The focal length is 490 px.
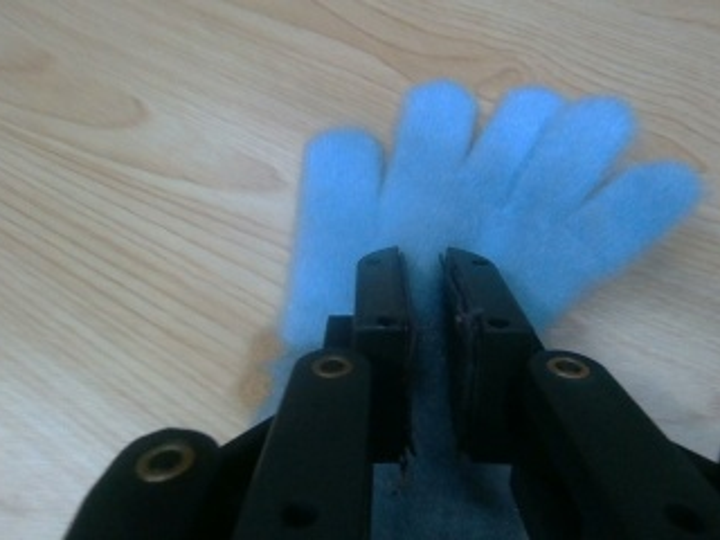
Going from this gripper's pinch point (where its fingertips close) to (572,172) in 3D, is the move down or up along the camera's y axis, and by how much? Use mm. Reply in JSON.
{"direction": "up", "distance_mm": 28}

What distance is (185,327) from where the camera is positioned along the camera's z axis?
0.12m

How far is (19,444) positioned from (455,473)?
0.10 metres

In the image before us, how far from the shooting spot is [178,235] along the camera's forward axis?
130 mm

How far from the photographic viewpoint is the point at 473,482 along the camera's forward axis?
8.0 centimetres

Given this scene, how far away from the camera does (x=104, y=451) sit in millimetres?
110

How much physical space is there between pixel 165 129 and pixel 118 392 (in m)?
0.08

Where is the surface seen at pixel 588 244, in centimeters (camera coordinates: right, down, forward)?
(4.6, -0.5, 9.8)

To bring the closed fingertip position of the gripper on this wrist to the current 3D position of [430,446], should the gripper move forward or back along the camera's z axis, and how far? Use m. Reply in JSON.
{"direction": "back", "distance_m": 0.029}

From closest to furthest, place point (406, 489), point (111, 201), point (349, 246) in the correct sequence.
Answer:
point (406, 489) → point (349, 246) → point (111, 201)

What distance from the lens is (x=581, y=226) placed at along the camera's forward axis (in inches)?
3.90

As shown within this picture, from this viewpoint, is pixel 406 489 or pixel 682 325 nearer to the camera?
pixel 406 489

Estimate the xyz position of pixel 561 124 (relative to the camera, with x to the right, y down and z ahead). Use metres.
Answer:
(0.046, -0.033, 0.111)

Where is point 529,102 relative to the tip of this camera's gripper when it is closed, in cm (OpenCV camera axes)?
(3.0, -4.8, 0.7)

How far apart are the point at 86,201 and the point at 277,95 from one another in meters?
0.06

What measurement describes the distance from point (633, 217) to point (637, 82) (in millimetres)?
62

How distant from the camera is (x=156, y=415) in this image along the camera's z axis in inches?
4.43

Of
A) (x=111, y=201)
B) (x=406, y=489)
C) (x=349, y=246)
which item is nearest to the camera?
(x=406, y=489)

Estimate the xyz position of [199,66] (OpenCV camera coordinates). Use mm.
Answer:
(-50, -64, 153)

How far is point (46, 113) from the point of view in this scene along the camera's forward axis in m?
0.15

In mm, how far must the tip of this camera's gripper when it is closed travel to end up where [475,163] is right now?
35

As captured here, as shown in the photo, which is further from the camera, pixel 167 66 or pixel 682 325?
pixel 167 66

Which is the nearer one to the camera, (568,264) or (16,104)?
(568,264)

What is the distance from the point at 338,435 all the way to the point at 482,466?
3.5cm

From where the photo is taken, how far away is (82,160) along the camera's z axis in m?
0.14

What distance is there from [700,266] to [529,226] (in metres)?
0.05

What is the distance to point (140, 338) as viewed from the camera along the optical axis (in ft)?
0.39
